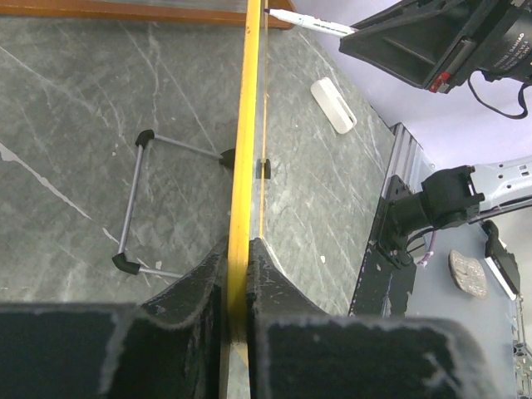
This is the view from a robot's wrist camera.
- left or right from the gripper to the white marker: right
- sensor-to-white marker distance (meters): 0.30
